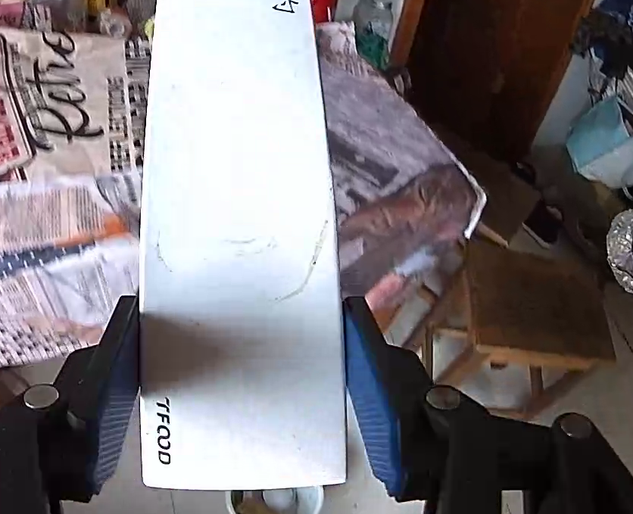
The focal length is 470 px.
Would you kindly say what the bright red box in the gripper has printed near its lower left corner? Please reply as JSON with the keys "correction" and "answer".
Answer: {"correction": "The box in the gripper is white, not bright red.", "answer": "It has dark lettering printed sideways near its lower left corner."}
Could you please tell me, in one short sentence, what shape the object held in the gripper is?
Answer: It is a long rectangle.
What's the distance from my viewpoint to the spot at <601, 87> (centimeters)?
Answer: 134.0 cm
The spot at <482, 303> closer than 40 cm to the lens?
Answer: no
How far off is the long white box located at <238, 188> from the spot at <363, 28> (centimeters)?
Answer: 111.0 cm
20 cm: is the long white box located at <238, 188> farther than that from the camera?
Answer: no
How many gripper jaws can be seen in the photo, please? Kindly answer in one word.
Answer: Two
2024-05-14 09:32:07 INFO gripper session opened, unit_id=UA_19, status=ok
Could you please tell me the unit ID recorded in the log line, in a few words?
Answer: The unit ID is UA_19.
